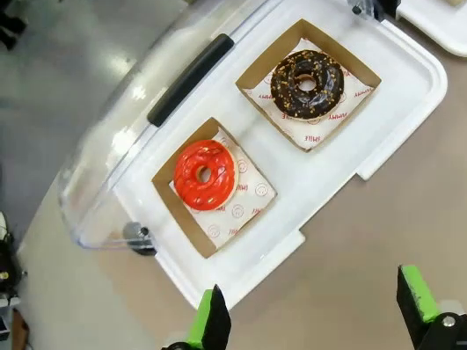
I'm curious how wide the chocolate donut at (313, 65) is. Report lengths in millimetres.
~92 millimetres.

